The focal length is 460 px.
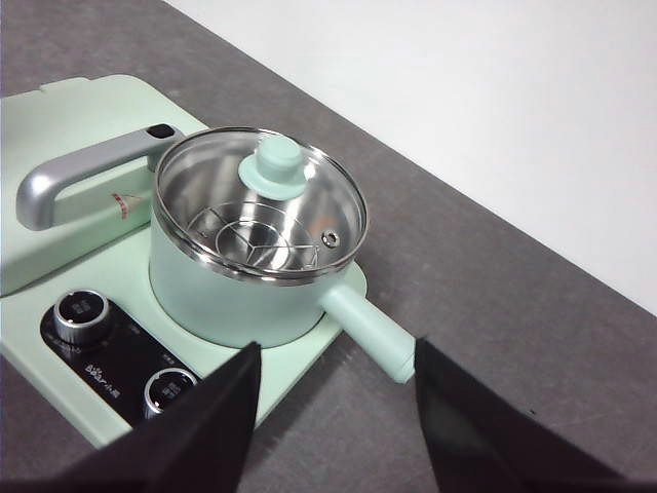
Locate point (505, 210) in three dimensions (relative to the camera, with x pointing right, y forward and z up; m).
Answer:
(0.255, 0.702, 0.053)

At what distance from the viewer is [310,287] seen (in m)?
0.31

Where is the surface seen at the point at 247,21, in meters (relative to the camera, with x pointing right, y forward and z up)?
(-0.153, 0.801, 0.385)

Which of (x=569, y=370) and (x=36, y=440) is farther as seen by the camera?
(x=569, y=370)

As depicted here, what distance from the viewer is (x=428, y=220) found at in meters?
0.64

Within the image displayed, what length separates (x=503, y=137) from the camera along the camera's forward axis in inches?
25.86

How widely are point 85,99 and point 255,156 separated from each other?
0.23 meters

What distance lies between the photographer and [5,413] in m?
0.32

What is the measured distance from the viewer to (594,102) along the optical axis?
579 millimetres

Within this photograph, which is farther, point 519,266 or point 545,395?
point 519,266

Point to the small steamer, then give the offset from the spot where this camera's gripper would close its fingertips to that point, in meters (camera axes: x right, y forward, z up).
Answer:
(232,282), offset (-0.067, 0.172, 0.005)

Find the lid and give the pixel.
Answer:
(262, 201)

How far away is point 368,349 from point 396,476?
5.06 inches

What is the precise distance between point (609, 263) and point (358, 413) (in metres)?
0.46

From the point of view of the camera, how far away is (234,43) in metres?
0.83

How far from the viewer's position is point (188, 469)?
0.252ft

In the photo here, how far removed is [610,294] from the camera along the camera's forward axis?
654mm

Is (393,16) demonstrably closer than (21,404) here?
No

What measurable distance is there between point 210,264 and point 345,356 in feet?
0.66
